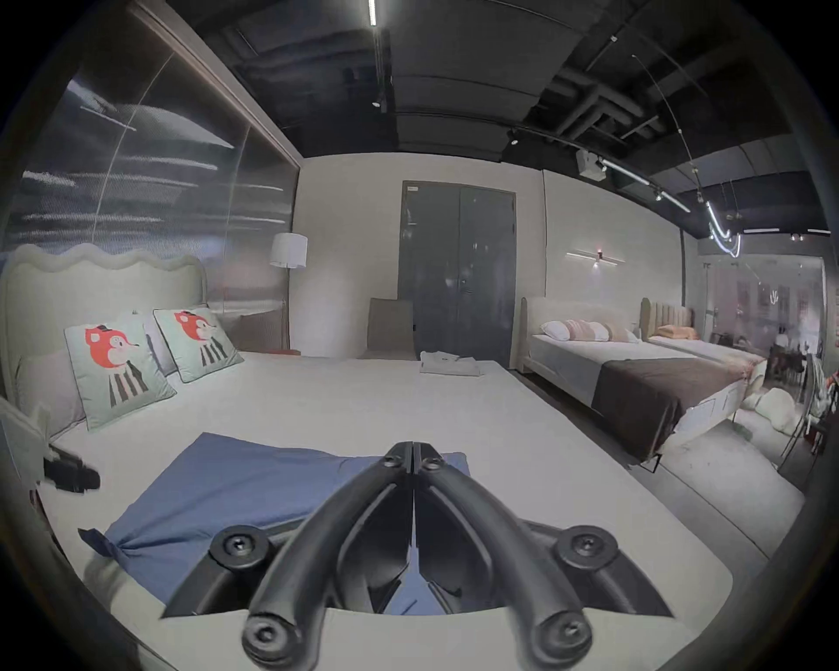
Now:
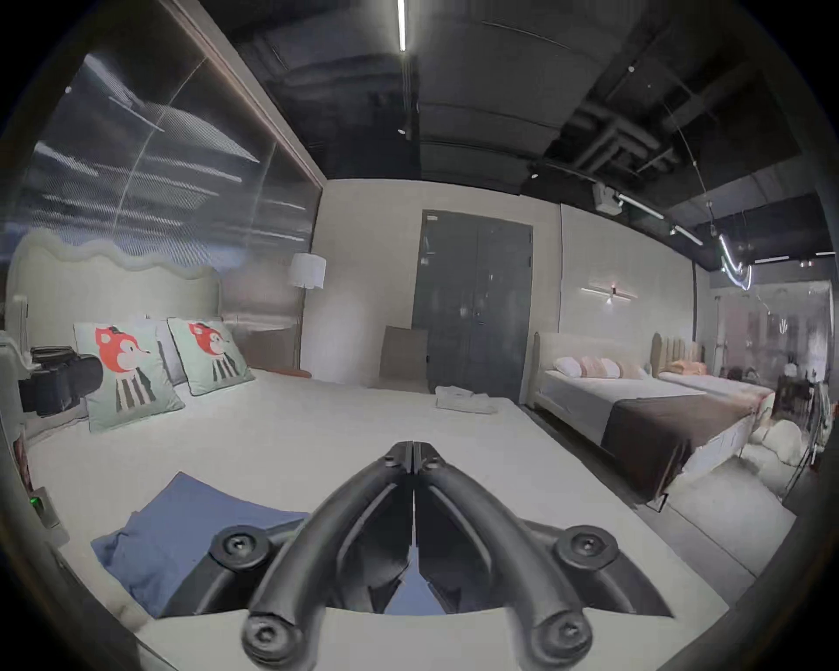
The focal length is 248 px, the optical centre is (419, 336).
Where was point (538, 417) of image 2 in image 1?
[528, 381]
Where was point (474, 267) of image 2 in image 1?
[457, 235]
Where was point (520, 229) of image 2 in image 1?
[503, 196]
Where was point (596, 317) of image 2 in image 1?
[583, 282]
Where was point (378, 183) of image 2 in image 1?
[356, 157]
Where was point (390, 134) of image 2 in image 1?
[365, 108]
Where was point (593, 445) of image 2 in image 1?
[583, 406]
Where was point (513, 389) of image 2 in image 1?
[502, 353]
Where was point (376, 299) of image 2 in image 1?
[360, 273]
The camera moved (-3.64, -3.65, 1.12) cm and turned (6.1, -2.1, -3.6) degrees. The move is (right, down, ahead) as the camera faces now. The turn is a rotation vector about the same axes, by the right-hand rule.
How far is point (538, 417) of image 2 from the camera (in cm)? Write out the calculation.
Match in image 1: (528, 381)
Lens distortion: too large to triangulate
Depth by eye ≈ 250.6 cm
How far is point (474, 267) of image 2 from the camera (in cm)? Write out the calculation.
Match in image 1: (457, 235)
Lens distortion: small
With the camera's turn undone = (457, 235) rotated by (-6.1, 2.1, 3.6) degrees = (470, 267)
Shift in x = 470 - 474 = -4 px, too small to triangulate
Depth by eye ≈ 290.6 cm
